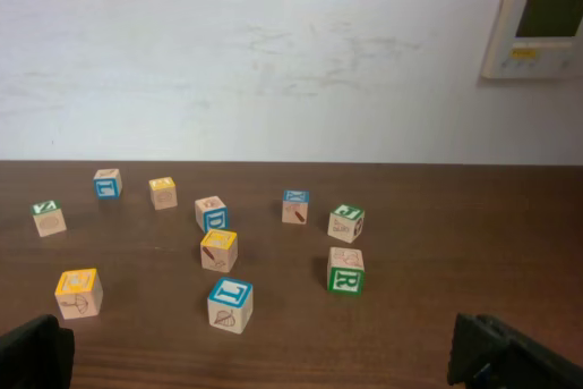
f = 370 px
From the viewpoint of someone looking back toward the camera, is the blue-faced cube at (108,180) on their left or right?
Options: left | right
right
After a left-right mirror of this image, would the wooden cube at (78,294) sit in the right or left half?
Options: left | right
right
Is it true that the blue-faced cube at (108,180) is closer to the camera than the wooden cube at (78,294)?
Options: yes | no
no
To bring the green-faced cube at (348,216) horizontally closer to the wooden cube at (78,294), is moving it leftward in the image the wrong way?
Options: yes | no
no
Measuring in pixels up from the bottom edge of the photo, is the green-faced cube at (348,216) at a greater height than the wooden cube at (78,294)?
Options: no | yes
yes
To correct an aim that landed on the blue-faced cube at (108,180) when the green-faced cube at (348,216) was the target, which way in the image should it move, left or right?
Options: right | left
right
